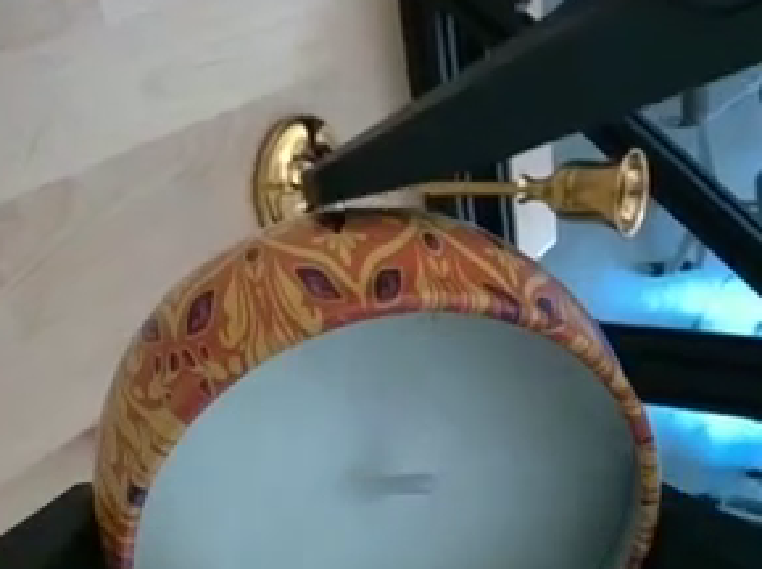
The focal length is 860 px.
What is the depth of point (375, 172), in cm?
8.8
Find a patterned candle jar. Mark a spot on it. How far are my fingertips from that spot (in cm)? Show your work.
Where the fingertips would meet: pixel (347, 508), depth ~ 11.0 cm
Patterned candle jar: pixel (381, 464), depth ~ 9.1 cm
Ahead = object depth - fingertip depth = 9.1 - 11.0 = -1.9 cm
Right of the fingertips ~ 0.2 cm
Down from the fingertips ~ -0.8 cm
Distance = sqrt(ahead**2 + right**2 + down**2) = sqrt((-1.9)**2 + 0.2**2 + (-0.8)**2) = 2.1 cm
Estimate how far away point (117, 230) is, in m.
0.336
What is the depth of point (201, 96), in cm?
36.1
